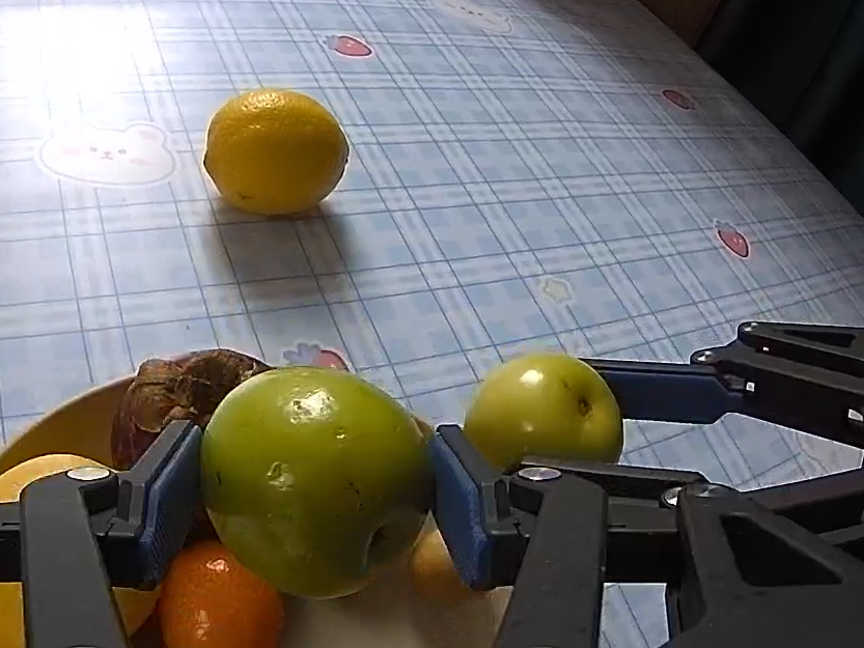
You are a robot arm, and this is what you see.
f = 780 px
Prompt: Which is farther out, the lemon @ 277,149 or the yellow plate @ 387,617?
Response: the lemon

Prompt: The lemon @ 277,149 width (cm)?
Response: 6.0 cm

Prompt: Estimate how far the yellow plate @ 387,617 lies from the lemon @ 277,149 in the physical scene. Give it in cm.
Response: 18.5 cm

